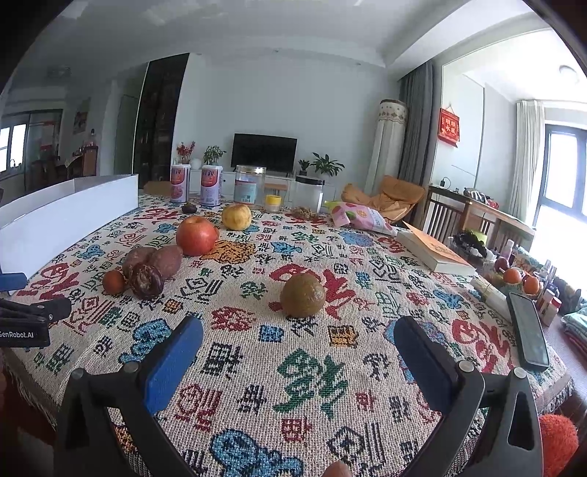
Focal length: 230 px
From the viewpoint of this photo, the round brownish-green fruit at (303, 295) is nine inches away.
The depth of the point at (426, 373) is three inches.
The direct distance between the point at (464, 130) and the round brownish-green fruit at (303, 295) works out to one hundred eighteen inches.
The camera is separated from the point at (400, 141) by ninety-six inches.
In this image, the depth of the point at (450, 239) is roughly thirty-one inches.
